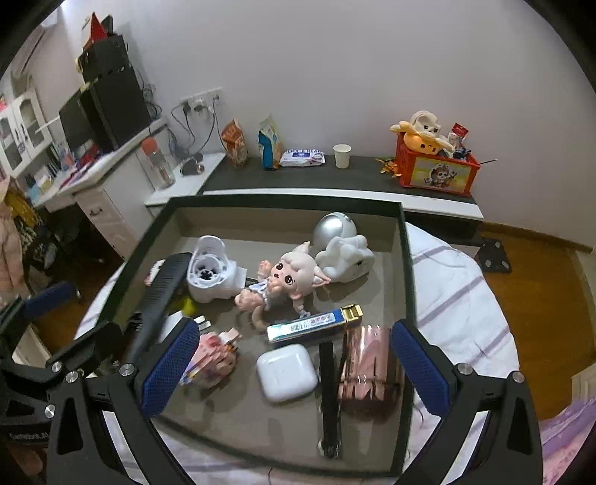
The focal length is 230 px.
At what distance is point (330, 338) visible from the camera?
189mm

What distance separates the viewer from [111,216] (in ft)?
2.54

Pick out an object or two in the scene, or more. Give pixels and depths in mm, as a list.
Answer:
- shiny rose-gold cup (369, 366): 135 mm
- white rounded earbud case (287, 373): 160 mm
- blue-and-gold flat rectangular box (313, 325): 182 mm

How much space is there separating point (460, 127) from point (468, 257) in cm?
86.7

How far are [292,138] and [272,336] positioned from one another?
3.300 feet

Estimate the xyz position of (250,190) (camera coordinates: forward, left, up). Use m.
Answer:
(0.885, 0.171, 0.263)

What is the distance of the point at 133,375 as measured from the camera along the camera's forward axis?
0.195ft

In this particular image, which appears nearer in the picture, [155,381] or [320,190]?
[155,381]

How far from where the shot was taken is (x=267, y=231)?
27.2cm

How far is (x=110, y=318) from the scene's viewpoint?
0.18m

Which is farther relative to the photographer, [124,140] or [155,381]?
[124,140]

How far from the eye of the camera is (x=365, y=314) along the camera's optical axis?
201 millimetres

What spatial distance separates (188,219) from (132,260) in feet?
0.33

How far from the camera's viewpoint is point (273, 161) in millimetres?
928

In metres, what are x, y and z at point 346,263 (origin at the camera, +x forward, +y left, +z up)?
(0.194, -0.046, -0.007)

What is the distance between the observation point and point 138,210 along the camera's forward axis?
2.885 ft

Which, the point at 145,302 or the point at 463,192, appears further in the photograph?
the point at 463,192

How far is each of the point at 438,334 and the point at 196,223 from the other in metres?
0.31
